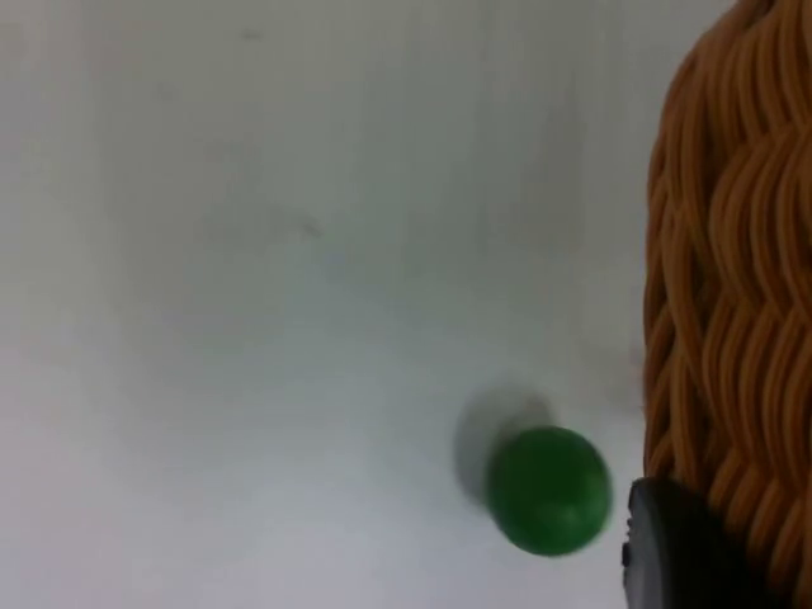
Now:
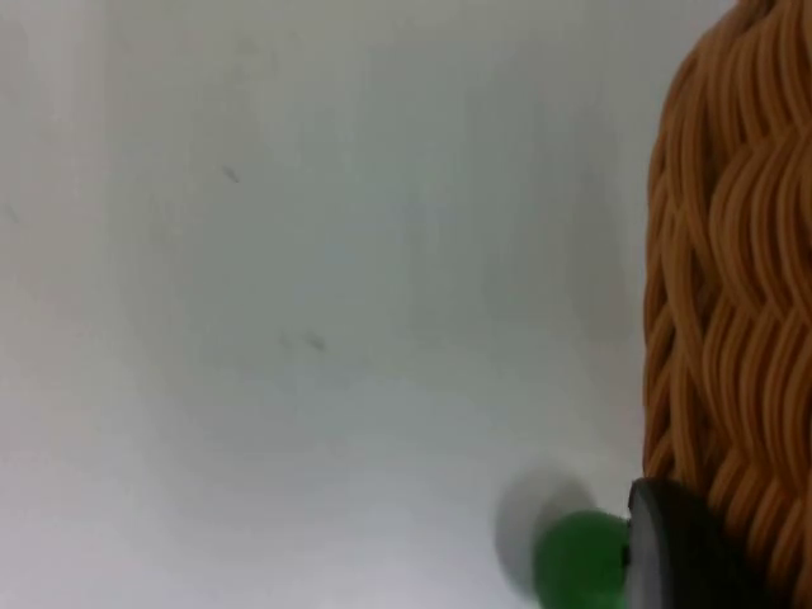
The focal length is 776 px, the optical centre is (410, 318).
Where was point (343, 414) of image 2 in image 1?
[316, 310]
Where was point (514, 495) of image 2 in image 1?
[476, 410]
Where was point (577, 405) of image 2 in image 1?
[549, 328]
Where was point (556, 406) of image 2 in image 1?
[528, 327]
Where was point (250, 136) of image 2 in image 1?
out of view
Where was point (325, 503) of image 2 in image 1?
[289, 398]
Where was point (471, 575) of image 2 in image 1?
[425, 483]
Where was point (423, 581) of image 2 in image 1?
[378, 485]
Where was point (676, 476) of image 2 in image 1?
on the gripper
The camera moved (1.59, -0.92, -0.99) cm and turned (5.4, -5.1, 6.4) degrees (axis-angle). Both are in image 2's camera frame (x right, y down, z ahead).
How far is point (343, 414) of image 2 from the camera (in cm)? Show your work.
Same point in image 1: (316, 310)
Lens distortion: small
Without the rotation = (316, 310) rotated by (-5.4, 5.1, -6.4) degrees = (389, 390)
Disparity in x = 389 - 343 = 46 px
Pixels from centre = 389 - 410 = -21 px
Depth = (focal length · move right - pixels from centre · move ahead) / disparity = (776 · 1.59 - (-21) · (-0.99)) / 46 = (1233.84 - 20.79) / 46 = 1213.05 / 46 = 26.4 cm
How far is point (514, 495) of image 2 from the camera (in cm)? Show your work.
Same point in image 1: (476, 410)
Lens distortion: small
Without the rotation = (476, 410) rotated by (-5.4, 5.1, -6.4) degrees = (562, 475)
Disparity in x = 562 - 514 = 48 px
Pixels from centre = 562 - 410 = 152 px
Depth = (focal length · move right - pixels from centre · move ahead) / disparity = (776 · 1.59 - 152 · (-0.99)) / 48 = (1233.84 - (-150.48)) / 48 = 1384.32 / 48 = 28.8 cm
